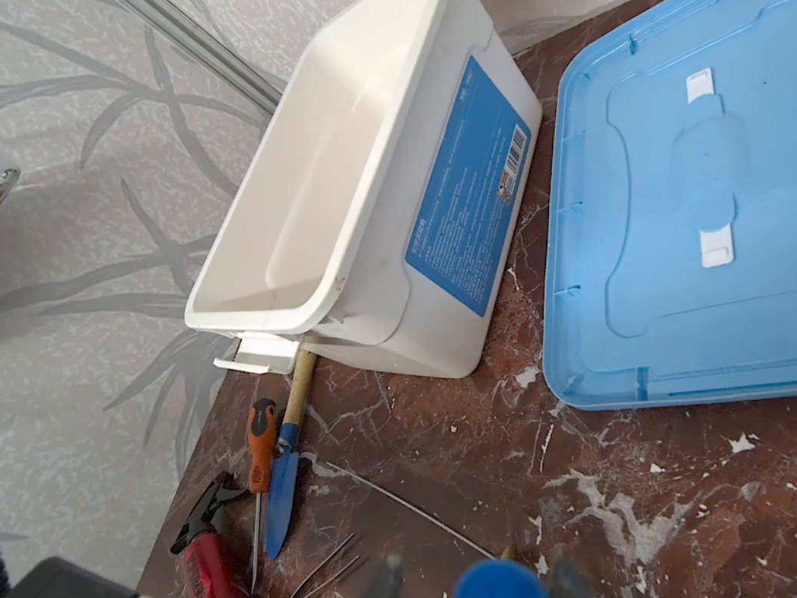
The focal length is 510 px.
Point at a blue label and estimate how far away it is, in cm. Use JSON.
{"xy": [462, 226], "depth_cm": 41.4}
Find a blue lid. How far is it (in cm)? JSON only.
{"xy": [776, 255], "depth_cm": 31.0}
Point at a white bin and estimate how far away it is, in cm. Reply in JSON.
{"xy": [355, 261], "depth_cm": 32.6}
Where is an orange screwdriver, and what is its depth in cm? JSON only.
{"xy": [264, 410], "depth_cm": 59.8}
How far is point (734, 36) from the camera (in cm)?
39.9
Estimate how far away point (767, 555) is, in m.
0.259
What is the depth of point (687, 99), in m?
0.404
